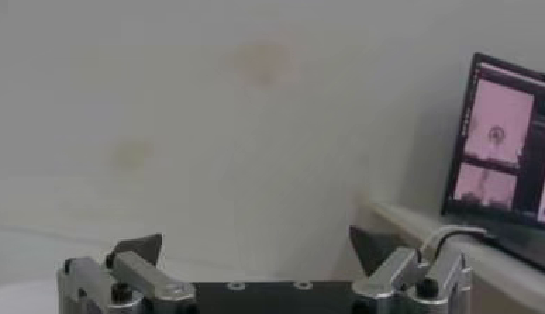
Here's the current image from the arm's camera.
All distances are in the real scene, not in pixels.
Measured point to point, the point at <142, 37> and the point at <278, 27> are 205 millimeters apart.
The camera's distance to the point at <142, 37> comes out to 651 millimeters.
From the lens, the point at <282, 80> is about 724 millimeters away.
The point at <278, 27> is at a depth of 708 millimeters.
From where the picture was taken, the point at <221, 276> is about 697 millimeters away.
